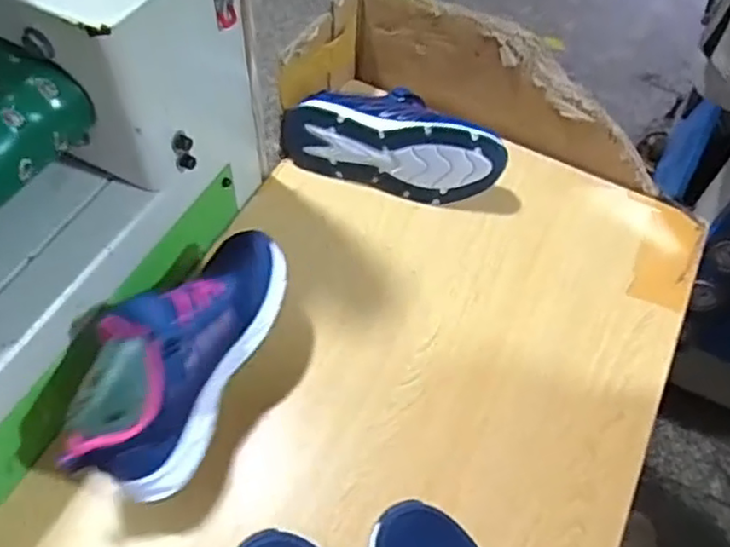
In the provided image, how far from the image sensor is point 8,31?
47.1 centimetres

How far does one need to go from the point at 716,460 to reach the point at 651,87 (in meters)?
1.23

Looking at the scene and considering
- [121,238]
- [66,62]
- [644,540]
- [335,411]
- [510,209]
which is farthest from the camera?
[644,540]

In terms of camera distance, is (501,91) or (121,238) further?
(501,91)

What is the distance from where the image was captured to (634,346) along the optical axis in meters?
0.64

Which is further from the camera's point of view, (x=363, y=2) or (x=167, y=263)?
(x=363, y=2)

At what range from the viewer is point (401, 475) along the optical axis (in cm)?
56.7

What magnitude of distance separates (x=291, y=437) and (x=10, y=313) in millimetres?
250

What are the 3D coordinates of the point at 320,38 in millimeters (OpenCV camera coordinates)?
(-51, -270, 750)

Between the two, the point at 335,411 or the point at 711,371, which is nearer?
the point at 335,411

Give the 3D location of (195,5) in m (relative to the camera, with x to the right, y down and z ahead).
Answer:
(-0.130, -0.206, 0.503)

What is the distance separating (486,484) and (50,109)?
46.0 cm

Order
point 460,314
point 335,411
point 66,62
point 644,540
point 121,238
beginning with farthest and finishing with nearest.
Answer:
point 644,540, point 460,314, point 335,411, point 121,238, point 66,62

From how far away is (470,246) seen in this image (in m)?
0.71

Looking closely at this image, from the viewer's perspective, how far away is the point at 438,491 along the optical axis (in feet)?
1.84

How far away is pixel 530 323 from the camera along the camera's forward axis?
0.66m

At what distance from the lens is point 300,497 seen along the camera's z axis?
55.8 cm

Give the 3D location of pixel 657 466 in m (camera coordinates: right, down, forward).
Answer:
(0.594, 0.392, 1.321)

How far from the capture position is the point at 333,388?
61.2cm

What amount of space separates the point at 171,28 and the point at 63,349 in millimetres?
266

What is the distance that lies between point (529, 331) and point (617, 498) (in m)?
0.17

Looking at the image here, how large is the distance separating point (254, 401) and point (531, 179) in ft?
1.34

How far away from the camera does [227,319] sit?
54.8cm
